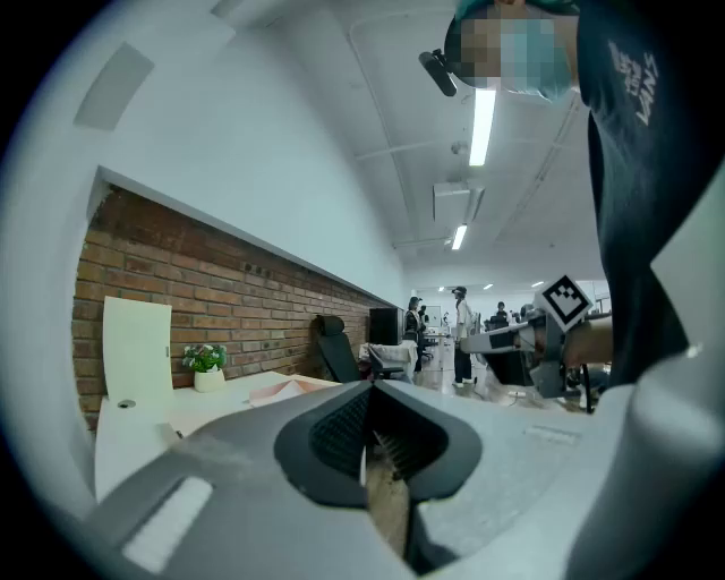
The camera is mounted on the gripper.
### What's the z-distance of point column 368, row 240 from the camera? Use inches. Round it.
87 inches

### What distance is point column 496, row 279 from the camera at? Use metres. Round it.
4.00 metres

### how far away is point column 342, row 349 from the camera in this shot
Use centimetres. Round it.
133 centimetres

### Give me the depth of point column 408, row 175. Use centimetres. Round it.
224 centimetres

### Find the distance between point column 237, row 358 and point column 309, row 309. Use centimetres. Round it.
64 centimetres

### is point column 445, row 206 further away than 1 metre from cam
Yes

